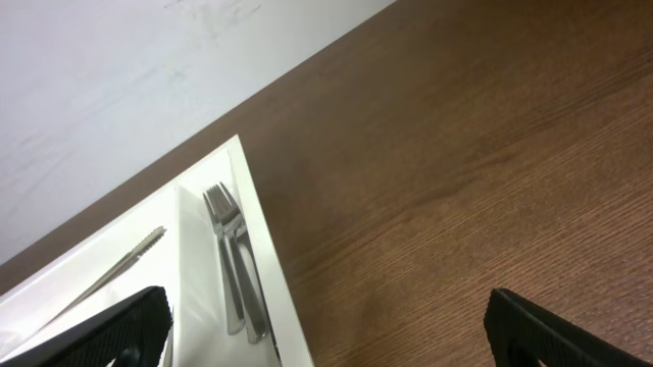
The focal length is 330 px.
How close are the fingertips to the fork near (222, 202), distance-wise, in m? Leave out the unit. 0.30
